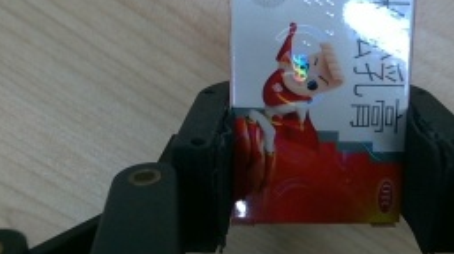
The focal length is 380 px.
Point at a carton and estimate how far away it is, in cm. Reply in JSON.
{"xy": [322, 7], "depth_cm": 8.0}
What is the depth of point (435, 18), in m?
0.106
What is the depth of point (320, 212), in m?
0.085
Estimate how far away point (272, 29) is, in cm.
8.1
